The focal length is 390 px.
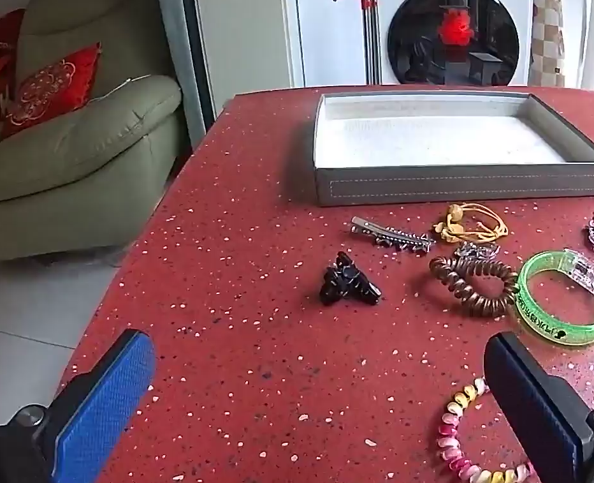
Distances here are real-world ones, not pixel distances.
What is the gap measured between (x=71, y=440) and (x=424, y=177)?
1.001 feet

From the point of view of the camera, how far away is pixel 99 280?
3.774 ft

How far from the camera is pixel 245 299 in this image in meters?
0.264

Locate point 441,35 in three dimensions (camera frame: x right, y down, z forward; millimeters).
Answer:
(505, -723, 1183)

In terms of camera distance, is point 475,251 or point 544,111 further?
point 544,111

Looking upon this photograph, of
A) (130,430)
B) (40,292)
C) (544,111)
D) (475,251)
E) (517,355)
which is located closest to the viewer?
(517,355)

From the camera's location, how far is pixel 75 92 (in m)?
1.146

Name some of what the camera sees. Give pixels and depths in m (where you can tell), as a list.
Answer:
- green bangle (568, 297)
- empty grey tray (459, 181): 0.310 m
- green armchair (71, 140): 0.901 m
- silver hair clip (392, 236): 0.285 m
- red speckled table (262, 357): 0.224 m
- brown spiral hair tie (473, 284)

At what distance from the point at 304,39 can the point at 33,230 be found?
1.140 metres

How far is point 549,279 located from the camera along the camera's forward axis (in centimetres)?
23.4

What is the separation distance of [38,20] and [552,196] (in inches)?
76.09

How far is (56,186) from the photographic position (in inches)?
37.81

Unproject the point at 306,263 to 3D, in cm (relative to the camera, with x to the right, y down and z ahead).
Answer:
(0.7, 1.6, 28.4)

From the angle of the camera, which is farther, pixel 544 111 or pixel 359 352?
pixel 544 111

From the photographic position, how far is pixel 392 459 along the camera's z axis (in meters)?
0.162

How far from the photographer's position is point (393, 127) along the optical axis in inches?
17.95

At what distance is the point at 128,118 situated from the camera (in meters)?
0.887

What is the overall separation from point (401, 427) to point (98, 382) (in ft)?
0.485
